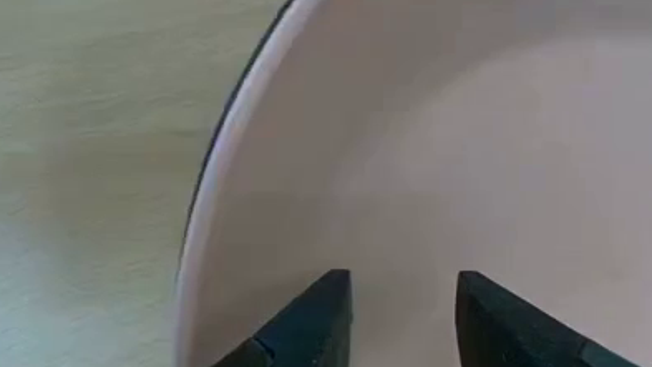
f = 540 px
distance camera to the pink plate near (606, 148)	13.4 centimetres
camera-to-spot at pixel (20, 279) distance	12.7 centimetres
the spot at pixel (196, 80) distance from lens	13.0 centimetres
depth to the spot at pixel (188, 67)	12.9 centimetres
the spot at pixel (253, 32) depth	13.1 centimetres
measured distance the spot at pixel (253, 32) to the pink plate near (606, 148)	9.3 centimetres
